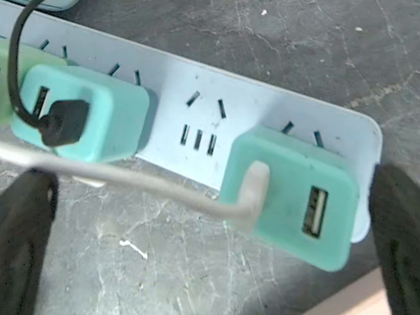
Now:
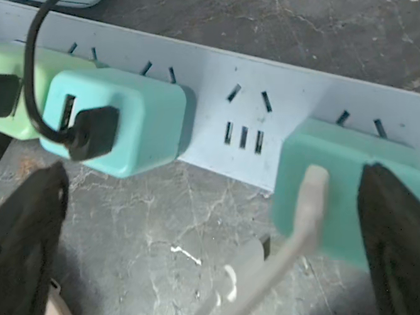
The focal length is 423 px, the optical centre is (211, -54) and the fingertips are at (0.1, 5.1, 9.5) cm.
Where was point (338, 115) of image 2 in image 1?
[284, 125]
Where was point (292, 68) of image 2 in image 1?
[247, 81]
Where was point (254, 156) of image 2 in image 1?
[206, 158]
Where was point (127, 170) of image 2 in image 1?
[92, 158]
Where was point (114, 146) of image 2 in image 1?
[82, 136]
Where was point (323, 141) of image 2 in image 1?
[271, 144]
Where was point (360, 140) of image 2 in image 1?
[302, 147]
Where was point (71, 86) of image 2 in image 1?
[44, 79]
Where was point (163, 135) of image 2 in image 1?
[125, 131]
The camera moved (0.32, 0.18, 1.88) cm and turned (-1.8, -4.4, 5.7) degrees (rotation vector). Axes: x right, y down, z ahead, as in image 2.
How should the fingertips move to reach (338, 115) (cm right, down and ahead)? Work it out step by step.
Same point in image 1: (284, 125)
Lens distortion: small, but non-square pixels can throw off triangulation
Depth ≈ 15.7 cm
Right of the camera ≈ 4.7 cm
Down from the camera ≈ 5.9 cm
From the fingertips = (right, down, depth) - fingertips = (4.7, 5.9, 15.7) - (0.1, 5.1, 9.5) = (4.6, 0.8, 6.2) cm
Would the fingertips close on that exact spot? no
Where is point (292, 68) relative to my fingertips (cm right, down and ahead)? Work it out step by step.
Same point in image 1: (247, 81)
Lens distortion: small
Corrected for the turn = (247, 81) rotated by (1.8, 4.4, -5.7) degrees = (292, 62)
Disparity in y = 62 - 68 = -6 px, too small to triangulate
Depth ≈ 16.7 cm
Right of the camera ≈ 3.2 cm
Down from the camera ≈ 4.5 cm
From the fingertips = (right, down, depth) - fingertips = (3.2, 4.5, 16.7) - (0.1, 5.1, 9.5) = (3.1, -0.6, 7.2) cm
Would the fingertips close on that exact spot? no
